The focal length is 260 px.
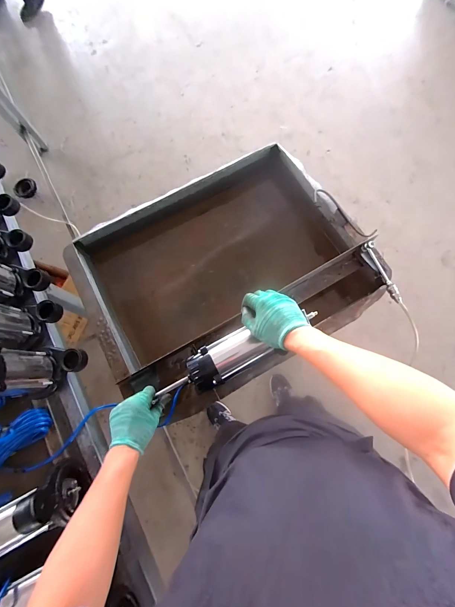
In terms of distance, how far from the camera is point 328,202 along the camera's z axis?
76.9cm

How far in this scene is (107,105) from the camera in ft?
6.219

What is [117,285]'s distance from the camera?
0.878 meters

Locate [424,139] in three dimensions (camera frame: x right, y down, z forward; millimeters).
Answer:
(1319, -1100, 1767)

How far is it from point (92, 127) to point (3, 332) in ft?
6.178

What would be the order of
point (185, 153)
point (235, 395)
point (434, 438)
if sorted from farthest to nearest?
point (185, 153)
point (235, 395)
point (434, 438)

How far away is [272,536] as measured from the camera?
236 millimetres

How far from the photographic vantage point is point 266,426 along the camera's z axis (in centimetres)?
47.6

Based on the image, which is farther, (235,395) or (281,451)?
(235,395)

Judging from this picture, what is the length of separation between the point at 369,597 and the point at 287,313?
35.4 centimetres

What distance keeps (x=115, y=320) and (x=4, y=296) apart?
11.16 inches

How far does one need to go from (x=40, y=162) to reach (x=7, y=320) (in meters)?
1.641

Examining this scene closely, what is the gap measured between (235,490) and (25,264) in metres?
0.814

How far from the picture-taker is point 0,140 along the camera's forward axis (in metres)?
1.818

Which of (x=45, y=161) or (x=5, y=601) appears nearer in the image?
(x=5, y=601)

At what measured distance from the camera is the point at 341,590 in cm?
17.3

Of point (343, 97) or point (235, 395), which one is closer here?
point (235, 395)

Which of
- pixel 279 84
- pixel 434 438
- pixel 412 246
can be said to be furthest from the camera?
pixel 279 84

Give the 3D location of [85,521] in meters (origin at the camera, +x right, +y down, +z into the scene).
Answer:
(-0.222, 0.339, 0.395)

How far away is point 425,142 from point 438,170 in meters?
0.213

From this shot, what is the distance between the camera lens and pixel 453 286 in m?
1.565

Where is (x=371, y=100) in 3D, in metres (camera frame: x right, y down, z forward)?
(1.043, -1.467, 1.908)

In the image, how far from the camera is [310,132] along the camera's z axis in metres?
1.889
